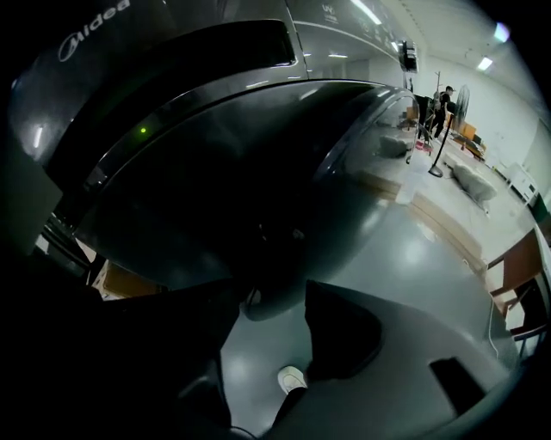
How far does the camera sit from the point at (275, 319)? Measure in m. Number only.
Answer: 0.519
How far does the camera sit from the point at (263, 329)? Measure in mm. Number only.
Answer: 501
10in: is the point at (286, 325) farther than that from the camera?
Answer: Yes
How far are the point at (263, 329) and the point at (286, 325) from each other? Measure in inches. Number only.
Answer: 4.3
